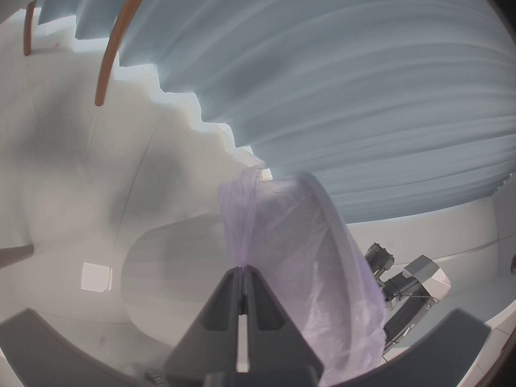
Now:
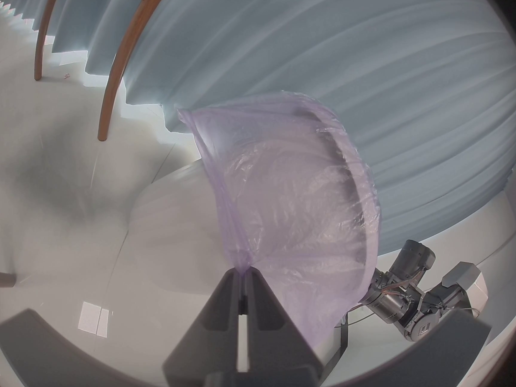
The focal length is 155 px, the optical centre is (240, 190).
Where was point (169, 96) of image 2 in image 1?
[163, 56]
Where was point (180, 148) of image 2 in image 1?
[174, 108]
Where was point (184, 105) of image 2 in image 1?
[180, 66]
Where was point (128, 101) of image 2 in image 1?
[121, 64]
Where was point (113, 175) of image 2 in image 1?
[112, 139]
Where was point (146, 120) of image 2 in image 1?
[140, 81]
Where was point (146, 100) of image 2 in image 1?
[140, 61]
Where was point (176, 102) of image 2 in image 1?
[171, 63]
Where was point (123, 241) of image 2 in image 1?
[126, 198]
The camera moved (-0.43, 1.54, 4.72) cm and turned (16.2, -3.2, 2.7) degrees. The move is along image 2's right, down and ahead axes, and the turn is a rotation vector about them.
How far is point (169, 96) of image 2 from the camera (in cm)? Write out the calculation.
Same point in image 1: (163, 56)
Lens distortion: too large to triangulate
Depth ~ 42.0 cm
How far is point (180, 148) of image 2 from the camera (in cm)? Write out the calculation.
Same point in image 1: (174, 108)
Lens distortion: too large to triangulate
Depth ~ 55.7 cm
